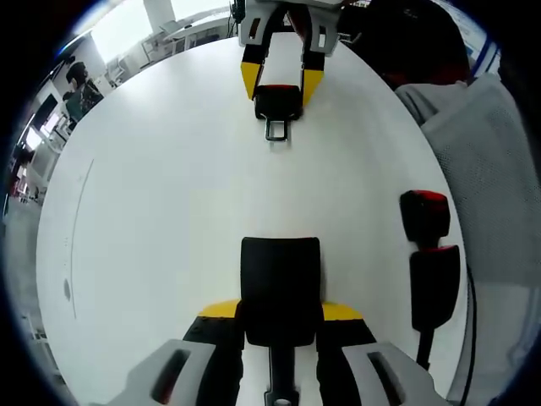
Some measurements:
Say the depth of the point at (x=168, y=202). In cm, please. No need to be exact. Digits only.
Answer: 15
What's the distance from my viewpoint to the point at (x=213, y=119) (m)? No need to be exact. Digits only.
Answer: 0.18
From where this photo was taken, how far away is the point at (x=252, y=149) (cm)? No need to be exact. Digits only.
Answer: 16
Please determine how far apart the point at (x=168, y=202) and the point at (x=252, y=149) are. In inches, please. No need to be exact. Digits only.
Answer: 4
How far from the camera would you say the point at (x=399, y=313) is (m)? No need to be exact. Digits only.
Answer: 0.11
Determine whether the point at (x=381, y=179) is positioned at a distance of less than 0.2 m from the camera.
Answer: yes
